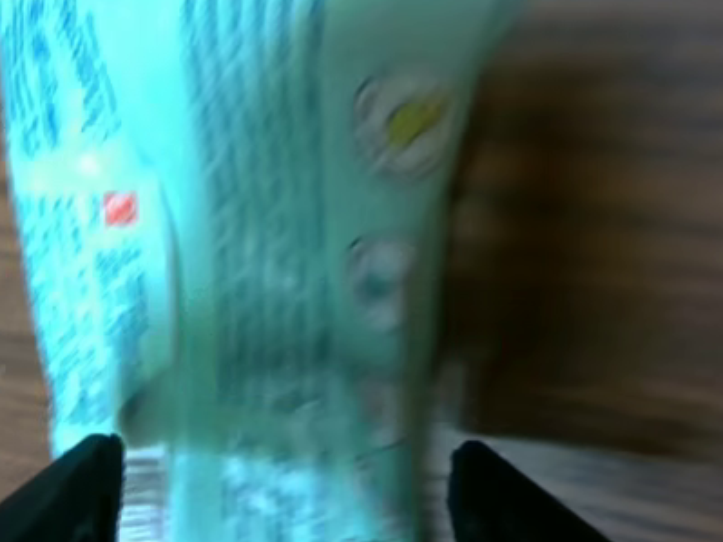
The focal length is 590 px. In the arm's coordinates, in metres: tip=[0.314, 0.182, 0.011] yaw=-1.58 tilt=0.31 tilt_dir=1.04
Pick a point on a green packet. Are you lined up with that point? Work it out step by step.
Green packet: pixel (241, 64)
Going straight down, the gripper lands at: (289, 468)
Error right in the image ≈ -0.004 m
Error up in the image ≈ 0.062 m
Image right, in the arm's axes = (cos(yaw), sin(yaw)) = (cos(-1.58), sin(-1.58)) = (-0.009, -1.000)
Image up, in the arm's axes = (-sin(yaw), cos(yaw)) = (1.000, -0.009)
Move = error right × image right + error up × image up = -0.004 × (-0.009, -1.000) + 0.062 × (1.000, -0.009) = (0.062, 0.003) m
Target = tip + move = (0.314, 0.182) + (0.062, 0.003) = (0.376, 0.185) m
Distance to move = √(0.062² + 0.003²) = 0.062 m
Lined up (within 0.02 m)? 0.062 ≥ 0.02, so no
